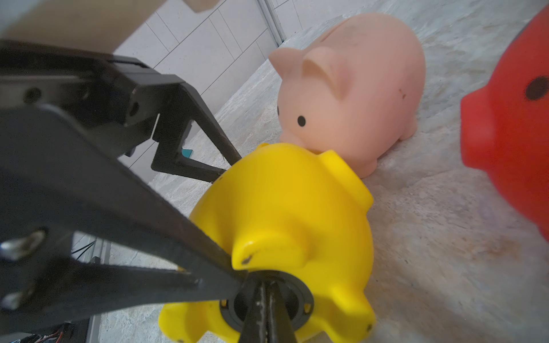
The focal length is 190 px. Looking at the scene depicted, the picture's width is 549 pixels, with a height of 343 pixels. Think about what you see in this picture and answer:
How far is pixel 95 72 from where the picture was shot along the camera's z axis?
89 millimetres

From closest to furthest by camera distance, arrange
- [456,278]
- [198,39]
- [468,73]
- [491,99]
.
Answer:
[491,99] < [456,278] < [468,73] < [198,39]

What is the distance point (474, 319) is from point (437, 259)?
29 millimetres

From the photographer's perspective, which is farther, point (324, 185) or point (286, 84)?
point (286, 84)

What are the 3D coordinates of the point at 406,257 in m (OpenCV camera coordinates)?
(0.093, 0.046, 0.127)

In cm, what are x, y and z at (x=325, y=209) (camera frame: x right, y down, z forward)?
(2.6, 1.2, 8.5)

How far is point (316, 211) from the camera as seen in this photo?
0.273 feet

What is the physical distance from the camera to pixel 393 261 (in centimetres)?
13.0

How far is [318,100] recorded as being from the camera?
124 millimetres

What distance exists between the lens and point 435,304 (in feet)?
0.354

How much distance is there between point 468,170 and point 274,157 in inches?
5.72

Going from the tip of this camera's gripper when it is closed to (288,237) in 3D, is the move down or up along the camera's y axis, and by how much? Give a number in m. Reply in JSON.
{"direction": "up", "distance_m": 0.031}

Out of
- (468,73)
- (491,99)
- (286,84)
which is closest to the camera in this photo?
(491,99)

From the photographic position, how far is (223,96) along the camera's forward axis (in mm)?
660

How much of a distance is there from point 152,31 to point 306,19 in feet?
1.410

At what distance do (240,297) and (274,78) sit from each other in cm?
46.8

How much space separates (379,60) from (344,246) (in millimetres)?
107

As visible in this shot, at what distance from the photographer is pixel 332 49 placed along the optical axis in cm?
12.3

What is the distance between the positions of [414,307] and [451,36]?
0.276 metres

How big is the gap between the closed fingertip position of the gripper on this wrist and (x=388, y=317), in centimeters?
8.0

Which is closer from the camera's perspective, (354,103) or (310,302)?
(310,302)

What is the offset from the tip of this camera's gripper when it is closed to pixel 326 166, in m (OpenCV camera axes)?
(0.030, -0.058, 0.002)

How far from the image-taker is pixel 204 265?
63mm

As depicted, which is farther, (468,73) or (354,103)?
(468,73)

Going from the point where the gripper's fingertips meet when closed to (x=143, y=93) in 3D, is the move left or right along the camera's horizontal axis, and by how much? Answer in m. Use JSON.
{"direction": "left", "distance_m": 0.065}

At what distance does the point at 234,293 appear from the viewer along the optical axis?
3.05 inches

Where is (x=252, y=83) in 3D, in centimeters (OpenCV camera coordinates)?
(-3.6, -25.2, 53.1)
